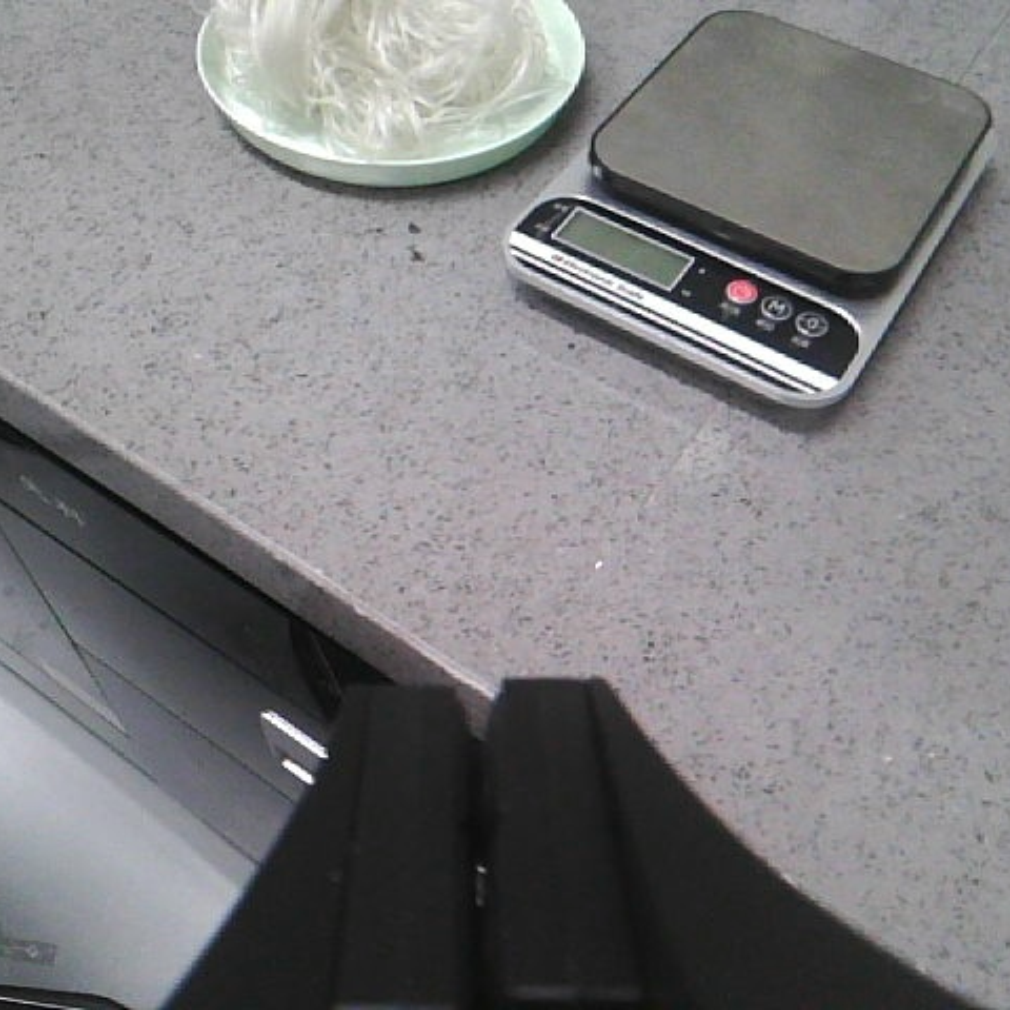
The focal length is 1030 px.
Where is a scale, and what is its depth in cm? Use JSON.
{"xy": [766, 198], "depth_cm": 41.5}
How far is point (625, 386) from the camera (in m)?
0.403
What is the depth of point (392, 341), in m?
0.414
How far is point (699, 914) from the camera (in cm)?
7.4
